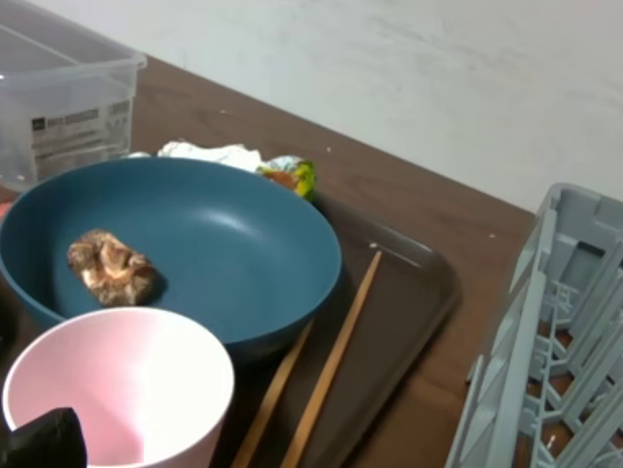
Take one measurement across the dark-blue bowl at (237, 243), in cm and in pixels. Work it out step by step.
True size ≈ 19.6 cm
Edge pixels: (4, 221), (334, 283)
Size in pixels = √((334 − 4)² + (283 − 221)²) = 336 px
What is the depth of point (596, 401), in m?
0.340
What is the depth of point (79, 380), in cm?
21.6
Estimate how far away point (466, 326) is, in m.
0.407
